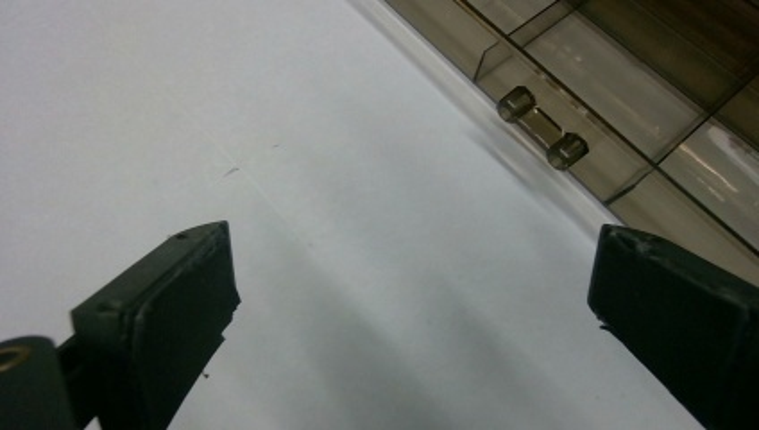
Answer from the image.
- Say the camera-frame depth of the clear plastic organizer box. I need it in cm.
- 16.5 centimetres
